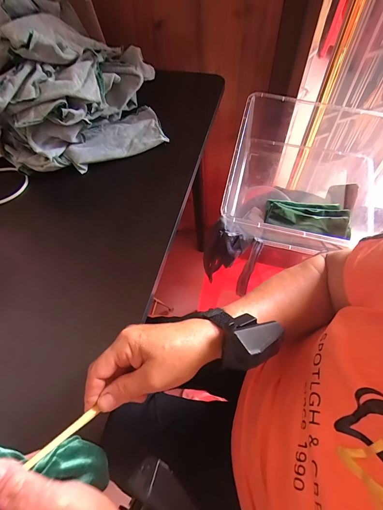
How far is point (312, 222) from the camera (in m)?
0.59
